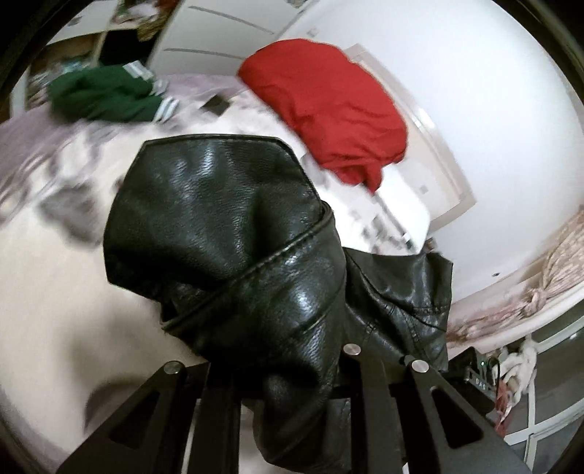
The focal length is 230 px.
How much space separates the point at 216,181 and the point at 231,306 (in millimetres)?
40

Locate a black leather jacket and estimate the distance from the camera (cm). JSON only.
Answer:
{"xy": [237, 233], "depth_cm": 6.9}

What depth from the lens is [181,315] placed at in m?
0.06

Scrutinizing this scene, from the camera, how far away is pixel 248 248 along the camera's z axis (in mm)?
69

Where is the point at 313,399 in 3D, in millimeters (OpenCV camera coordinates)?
(8, 56, 68)

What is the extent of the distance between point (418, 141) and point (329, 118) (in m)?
0.79

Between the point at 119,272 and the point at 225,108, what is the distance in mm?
675

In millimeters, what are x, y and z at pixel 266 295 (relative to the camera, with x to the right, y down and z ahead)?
(-8, 15, 66)

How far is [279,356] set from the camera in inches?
2.61

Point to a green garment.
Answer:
(102, 95)

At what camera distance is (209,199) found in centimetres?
6.6

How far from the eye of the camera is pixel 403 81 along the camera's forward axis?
3.282 ft

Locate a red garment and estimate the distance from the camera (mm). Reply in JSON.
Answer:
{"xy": [329, 106], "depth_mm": 750}

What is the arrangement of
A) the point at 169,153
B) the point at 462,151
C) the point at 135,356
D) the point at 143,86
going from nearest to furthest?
the point at 169,153
the point at 135,356
the point at 143,86
the point at 462,151

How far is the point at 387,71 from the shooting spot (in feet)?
3.27

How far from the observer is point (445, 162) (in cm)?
112.7

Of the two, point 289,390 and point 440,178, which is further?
point 440,178

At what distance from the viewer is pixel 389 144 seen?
923mm

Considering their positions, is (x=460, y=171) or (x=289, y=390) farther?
(x=460, y=171)

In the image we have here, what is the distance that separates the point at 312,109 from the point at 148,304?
81.8cm
